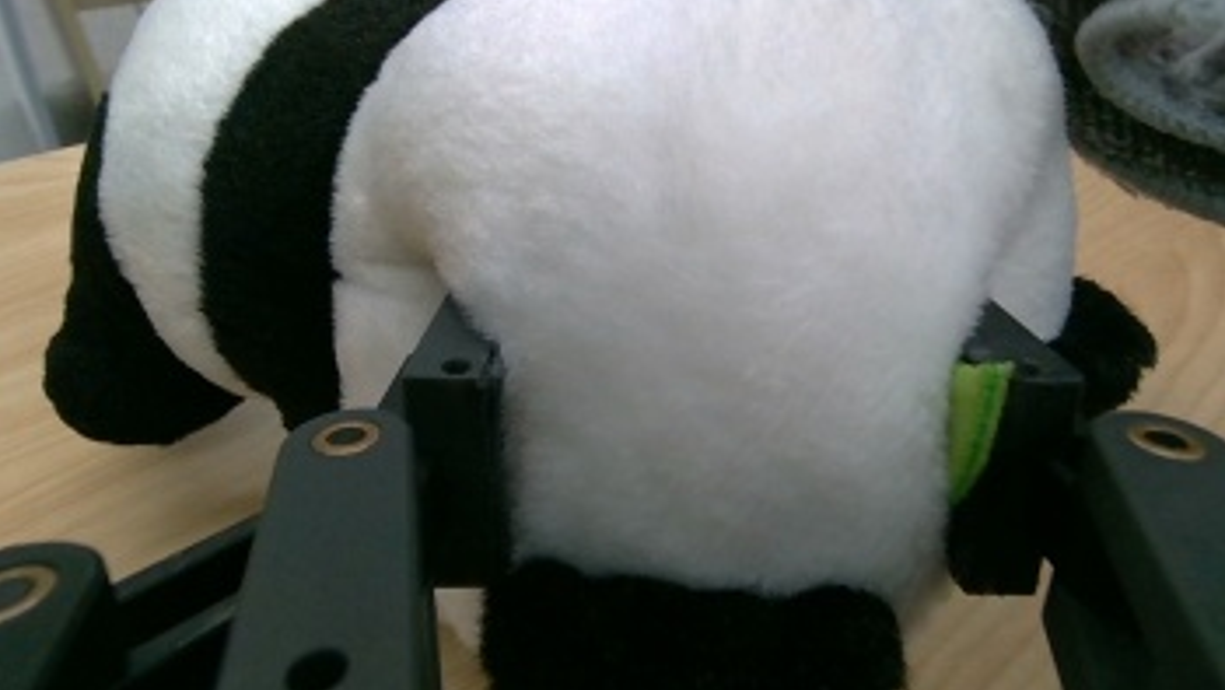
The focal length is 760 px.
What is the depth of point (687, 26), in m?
0.075
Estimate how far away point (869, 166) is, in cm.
7.4
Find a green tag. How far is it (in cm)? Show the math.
Pixel: (978, 422)
Edges: (953, 506), (985, 365)
Size in the image = √((985 - 953)² + (506 - 365)²) = 145 px
Actual size ≈ 1.5 cm
Distance from the camera = focal length · actual size / size in the image = 760 · 1.5 / 145 = 7.9 cm
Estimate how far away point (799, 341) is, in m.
0.073
